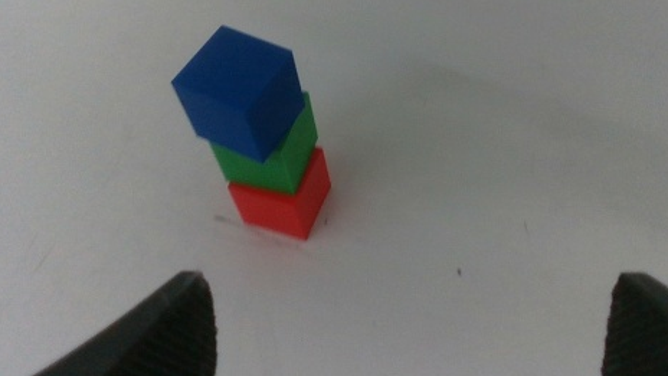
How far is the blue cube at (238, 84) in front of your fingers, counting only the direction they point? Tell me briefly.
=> Approx. 249 millimeters.
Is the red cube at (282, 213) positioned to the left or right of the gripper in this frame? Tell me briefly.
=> My answer: left.
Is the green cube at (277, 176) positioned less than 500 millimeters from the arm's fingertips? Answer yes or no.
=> Yes.
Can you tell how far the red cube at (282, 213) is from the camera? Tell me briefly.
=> Estimated at 442 millimeters.
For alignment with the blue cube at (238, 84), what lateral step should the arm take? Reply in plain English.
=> Roughly 83 millimeters to the left for the blue cube at (238, 84).
